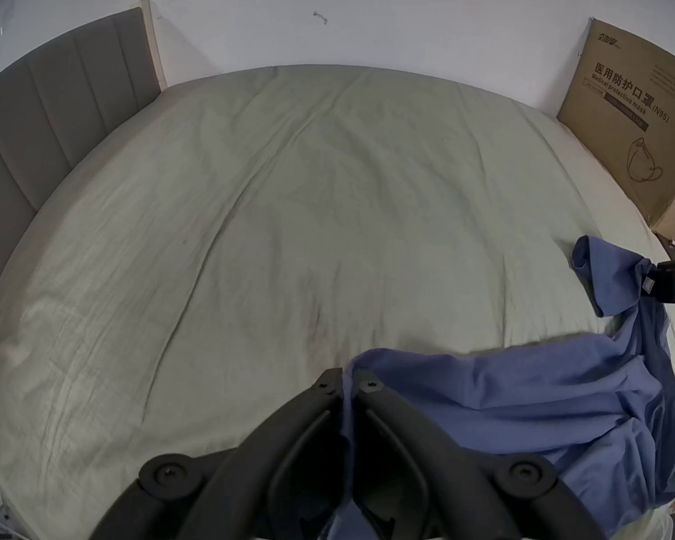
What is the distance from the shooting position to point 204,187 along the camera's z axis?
0.868 ft

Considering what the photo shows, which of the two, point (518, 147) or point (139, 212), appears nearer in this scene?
point (139, 212)

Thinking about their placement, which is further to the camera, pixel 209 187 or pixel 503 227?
pixel 209 187

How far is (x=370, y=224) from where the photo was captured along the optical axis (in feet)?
0.768

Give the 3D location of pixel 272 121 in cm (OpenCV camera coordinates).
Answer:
(-10.6, -23.8, 35.9)

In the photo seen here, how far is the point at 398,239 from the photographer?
225mm

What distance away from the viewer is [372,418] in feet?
0.245

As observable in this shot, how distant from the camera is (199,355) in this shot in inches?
6.40

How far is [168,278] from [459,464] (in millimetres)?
239

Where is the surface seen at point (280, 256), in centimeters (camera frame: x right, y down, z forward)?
(-4.8, -1.1, 21.2)

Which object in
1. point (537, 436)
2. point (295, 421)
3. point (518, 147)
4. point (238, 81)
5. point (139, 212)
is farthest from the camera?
point (238, 81)

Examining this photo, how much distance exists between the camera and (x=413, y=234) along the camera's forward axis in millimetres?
229

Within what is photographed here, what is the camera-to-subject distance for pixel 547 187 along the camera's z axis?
0.299m

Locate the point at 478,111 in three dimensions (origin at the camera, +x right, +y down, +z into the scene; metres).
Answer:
(0.321, -0.364, 0.453)

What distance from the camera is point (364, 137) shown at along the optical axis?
1.084 ft

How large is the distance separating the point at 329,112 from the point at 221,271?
33.3 centimetres

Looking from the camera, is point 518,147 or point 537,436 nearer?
point 537,436

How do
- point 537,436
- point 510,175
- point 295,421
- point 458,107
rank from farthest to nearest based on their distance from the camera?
point 458,107 > point 510,175 > point 537,436 > point 295,421

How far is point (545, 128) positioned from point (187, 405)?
0.930m

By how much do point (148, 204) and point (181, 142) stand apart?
0.155 metres

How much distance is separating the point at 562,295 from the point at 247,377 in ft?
0.978

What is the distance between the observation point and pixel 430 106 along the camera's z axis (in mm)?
433

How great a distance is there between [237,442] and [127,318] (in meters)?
0.145
